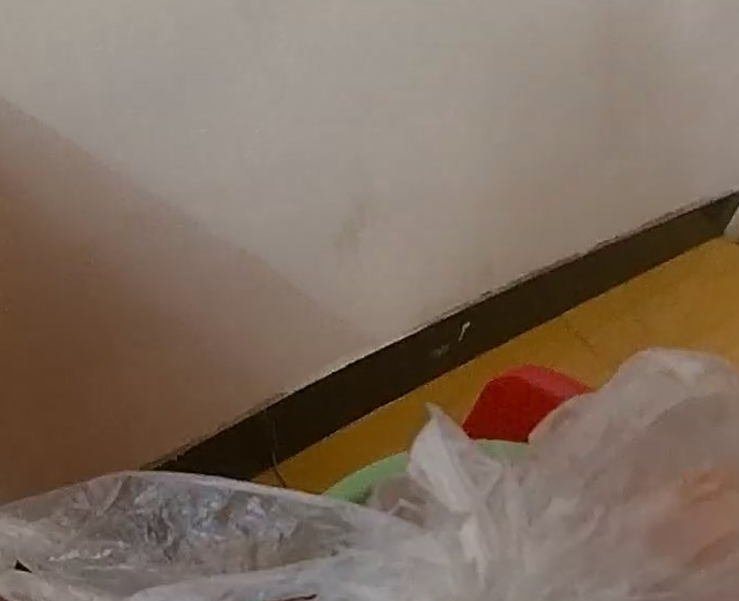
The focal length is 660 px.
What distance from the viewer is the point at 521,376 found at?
333 millimetres

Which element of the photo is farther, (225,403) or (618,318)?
(618,318)

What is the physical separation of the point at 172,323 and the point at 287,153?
0.593ft

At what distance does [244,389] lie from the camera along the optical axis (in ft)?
2.30

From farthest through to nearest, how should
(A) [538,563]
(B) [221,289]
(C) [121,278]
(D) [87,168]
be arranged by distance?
(B) [221,289] > (C) [121,278] > (D) [87,168] > (A) [538,563]

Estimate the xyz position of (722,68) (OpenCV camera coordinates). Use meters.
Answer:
(0.454, -0.347, 0.775)

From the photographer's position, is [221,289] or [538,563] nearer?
[538,563]

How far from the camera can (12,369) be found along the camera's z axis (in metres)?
0.50

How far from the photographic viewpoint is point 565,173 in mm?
767

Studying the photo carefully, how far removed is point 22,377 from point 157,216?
179mm

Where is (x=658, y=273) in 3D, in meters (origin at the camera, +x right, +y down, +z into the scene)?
(0.499, -0.064, 1.082)

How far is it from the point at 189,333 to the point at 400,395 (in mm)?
371

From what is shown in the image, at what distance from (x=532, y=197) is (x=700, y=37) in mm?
303

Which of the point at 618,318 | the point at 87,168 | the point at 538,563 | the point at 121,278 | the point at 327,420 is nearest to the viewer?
the point at 538,563

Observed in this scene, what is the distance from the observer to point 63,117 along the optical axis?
0.40 meters

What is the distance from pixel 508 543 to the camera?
0.329ft

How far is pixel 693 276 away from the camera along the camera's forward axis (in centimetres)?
108.7

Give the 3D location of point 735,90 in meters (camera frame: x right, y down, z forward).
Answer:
(0.506, -0.338, 0.829)

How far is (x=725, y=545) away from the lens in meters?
0.10

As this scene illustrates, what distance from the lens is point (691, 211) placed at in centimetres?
103.0

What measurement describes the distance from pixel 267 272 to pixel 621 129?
462 mm

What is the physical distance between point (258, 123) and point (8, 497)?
427 millimetres
